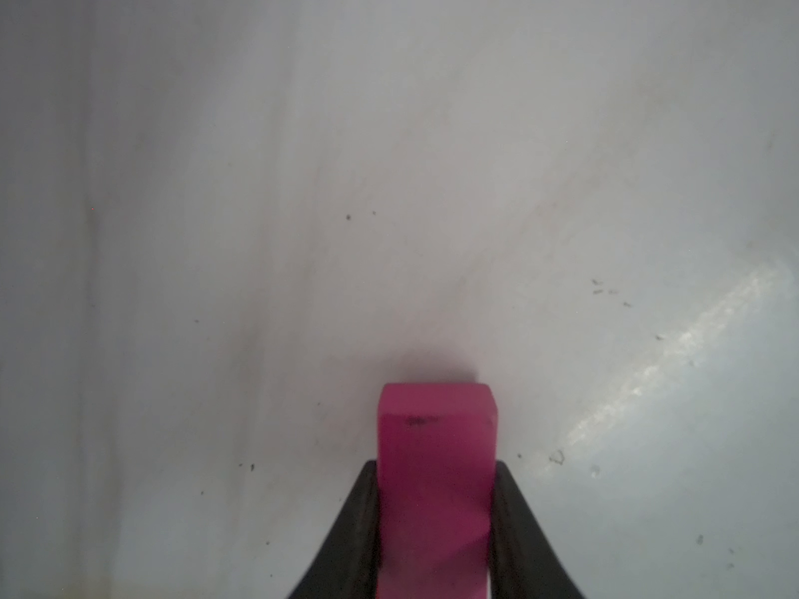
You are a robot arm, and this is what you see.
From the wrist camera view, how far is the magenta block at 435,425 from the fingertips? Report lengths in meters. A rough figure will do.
0.03 metres.
